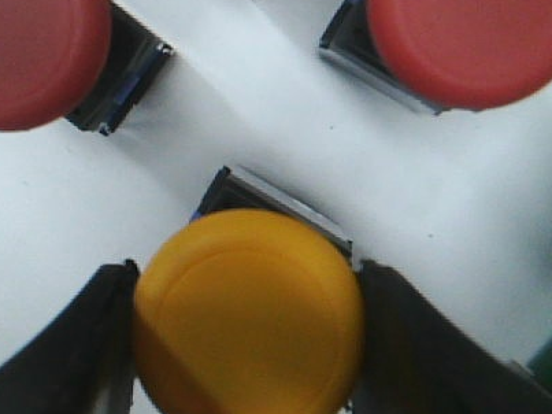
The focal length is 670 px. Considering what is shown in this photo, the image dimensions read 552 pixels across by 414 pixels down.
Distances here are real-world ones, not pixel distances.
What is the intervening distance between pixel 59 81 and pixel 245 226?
0.041 m

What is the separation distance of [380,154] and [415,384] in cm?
10.6

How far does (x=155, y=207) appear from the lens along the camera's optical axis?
193 mm

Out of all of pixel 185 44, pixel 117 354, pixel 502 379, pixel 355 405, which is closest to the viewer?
pixel 502 379

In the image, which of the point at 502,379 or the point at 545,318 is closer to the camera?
the point at 502,379

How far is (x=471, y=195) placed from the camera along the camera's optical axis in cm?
19.5

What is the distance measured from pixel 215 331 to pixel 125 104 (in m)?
0.076

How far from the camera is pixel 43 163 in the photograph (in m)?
0.190

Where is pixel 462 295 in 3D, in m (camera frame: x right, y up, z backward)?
(0.053, -0.025, -0.199)

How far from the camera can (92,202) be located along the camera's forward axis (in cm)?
19.2

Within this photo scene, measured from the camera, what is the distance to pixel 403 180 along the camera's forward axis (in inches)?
7.63

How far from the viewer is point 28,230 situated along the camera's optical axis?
0.633 feet

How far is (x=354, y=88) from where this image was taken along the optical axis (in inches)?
7.46

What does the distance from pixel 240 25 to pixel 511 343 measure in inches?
4.71

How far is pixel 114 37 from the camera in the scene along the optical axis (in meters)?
0.149

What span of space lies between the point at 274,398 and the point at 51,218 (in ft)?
0.351

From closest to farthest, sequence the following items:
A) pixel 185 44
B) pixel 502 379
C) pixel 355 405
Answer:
pixel 502 379 → pixel 355 405 → pixel 185 44

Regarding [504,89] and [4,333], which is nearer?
[504,89]

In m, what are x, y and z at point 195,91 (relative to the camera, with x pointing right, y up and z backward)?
(-0.023, 0.033, -0.188)

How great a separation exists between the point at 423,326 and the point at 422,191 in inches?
3.87

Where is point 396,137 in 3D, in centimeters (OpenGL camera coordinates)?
(3.4, 2.0, -19.2)

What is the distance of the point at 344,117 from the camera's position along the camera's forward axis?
0.191 metres
